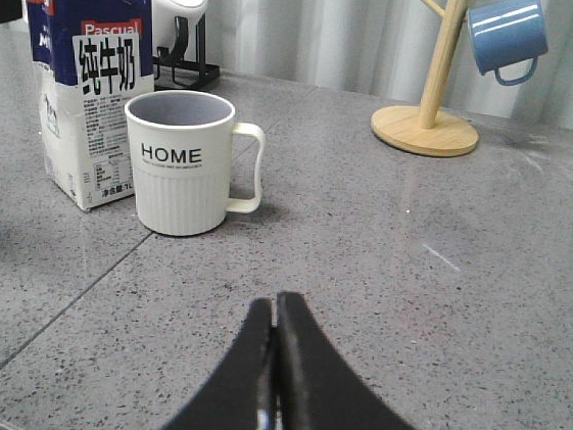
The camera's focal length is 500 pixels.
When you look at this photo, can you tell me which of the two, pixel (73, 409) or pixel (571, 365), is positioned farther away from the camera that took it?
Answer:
pixel (571, 365)
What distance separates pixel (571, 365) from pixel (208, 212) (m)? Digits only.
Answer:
0.266
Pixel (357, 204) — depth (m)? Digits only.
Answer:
0.470
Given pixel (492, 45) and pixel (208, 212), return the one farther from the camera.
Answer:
pixel (492, 45)
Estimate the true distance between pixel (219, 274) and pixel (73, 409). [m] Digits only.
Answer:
0.133
